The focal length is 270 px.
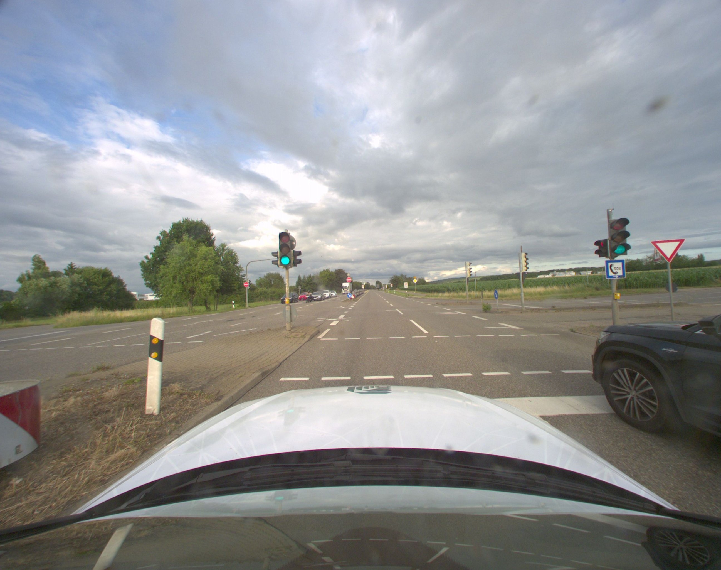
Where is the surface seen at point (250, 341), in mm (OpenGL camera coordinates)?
(-3367, -1674, -7884)

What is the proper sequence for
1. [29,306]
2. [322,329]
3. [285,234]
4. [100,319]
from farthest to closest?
[29,306], [100,319], [322,329], [285,234]

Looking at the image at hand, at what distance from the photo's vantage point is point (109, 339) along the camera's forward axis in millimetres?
11164

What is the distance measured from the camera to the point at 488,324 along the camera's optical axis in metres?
11.1

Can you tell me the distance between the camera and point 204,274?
3146 centimetres

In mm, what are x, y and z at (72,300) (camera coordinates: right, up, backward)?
(-73701, -4122, -67855)

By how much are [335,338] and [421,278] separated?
3731cm

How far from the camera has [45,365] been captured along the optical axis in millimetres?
6676

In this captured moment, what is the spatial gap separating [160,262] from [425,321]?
34.9 meters

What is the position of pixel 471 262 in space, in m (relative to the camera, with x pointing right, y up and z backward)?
(9.59, 1.84, -24.32)

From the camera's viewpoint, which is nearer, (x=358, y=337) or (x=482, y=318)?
(x=358, y=337)

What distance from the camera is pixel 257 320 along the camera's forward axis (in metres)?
15.2

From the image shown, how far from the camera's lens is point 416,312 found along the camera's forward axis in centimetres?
1728

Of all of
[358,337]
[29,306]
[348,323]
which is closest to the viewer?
[358,337]

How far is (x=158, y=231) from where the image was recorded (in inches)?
1363

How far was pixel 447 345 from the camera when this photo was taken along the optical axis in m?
7.06

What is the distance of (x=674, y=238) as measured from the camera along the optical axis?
878 cm

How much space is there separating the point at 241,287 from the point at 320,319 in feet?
97.5

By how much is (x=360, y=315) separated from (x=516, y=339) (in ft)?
30.5

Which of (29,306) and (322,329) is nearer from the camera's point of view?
(322,329)

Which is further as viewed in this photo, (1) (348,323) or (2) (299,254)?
(1) (348,323)

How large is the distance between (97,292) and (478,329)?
10350 cm

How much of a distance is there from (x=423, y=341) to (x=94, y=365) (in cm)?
810
